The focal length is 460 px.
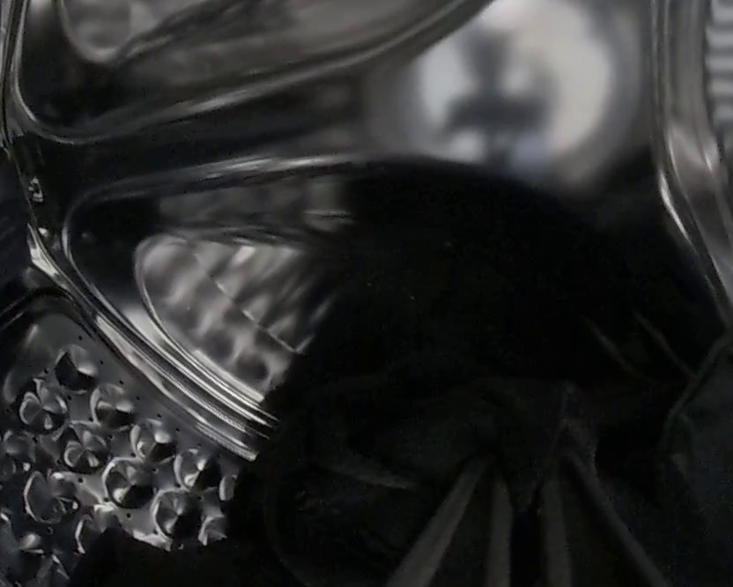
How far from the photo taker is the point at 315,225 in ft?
0.631

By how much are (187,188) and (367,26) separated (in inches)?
4.09

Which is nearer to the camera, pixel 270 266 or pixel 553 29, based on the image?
pixel 553 29

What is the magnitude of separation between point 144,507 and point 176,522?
1.7 centimetres

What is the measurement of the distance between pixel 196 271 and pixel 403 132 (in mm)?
143

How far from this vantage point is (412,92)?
5.58 inches

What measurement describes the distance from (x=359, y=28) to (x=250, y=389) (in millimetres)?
200

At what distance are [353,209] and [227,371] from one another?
0.451 ft

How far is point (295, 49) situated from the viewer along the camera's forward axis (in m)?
0.149

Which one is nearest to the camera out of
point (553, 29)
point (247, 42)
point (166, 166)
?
point (553, 29)

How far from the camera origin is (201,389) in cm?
26.9

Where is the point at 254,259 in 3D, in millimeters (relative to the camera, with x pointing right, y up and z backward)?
(-56, 16, -235)

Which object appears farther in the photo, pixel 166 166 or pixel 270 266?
pixel 270 266

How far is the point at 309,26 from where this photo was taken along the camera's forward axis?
14.5 centimetres

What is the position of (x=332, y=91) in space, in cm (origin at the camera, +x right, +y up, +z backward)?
(-1.4, 6.8, -15.0)

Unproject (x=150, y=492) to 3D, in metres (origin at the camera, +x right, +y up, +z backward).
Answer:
(-0.112, -0.101, -0.229)

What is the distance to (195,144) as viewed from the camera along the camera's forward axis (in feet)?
0.593

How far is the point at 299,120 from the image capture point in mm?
159

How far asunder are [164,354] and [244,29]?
7.01 inches

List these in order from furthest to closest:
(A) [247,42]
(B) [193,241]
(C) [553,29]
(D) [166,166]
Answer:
(B) [193,241], (D) [166,166], (A) [247,42], (C) [553,29]

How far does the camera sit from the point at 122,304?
0.246m

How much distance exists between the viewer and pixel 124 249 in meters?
0.230

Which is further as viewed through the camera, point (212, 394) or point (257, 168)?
point (212, 394)
